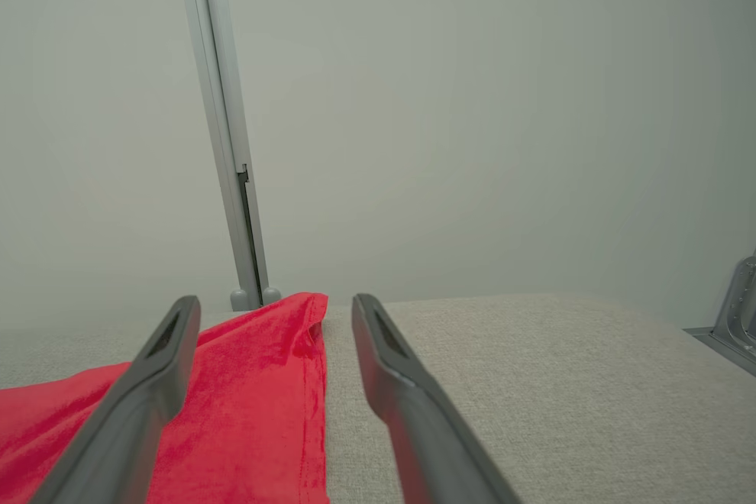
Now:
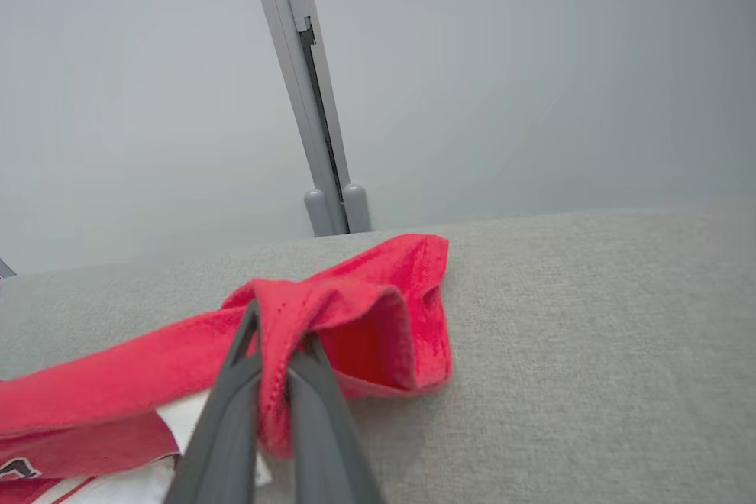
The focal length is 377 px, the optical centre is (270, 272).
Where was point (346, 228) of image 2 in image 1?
hidden
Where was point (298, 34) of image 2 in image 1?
[237, 174]
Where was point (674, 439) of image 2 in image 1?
[454, 403]
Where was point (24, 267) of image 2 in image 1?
out of view
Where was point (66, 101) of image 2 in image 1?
[33, 193]
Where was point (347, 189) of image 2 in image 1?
[266, 291]
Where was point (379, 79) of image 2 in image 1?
[292, 212]
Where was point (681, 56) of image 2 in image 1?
[485, 218]
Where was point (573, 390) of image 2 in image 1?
hidden
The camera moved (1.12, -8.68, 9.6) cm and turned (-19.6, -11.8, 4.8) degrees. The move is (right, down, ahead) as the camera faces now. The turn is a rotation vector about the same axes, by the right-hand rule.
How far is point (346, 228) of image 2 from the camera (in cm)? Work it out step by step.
Match in image 1: hidden, so can't triangulate
Depth by eye ≈ 71.4 cm
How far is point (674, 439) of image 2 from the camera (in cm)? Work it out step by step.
Match in image 1: (454, 403)
Lens distortion: too large to triangulate
Depth by eye ≈ 16.4 cm
